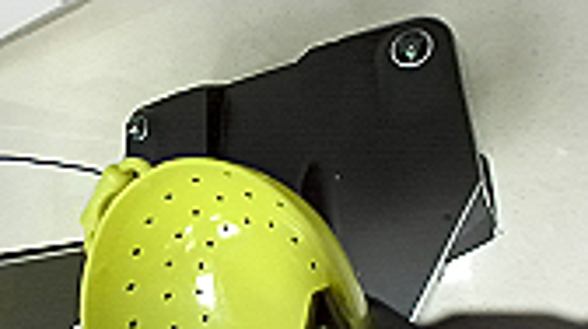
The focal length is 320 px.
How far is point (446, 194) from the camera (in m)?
0.387
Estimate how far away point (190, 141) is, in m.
0.599
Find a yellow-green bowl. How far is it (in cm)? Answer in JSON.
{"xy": [211, 253], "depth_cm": 15.8}
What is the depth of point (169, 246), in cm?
15.7
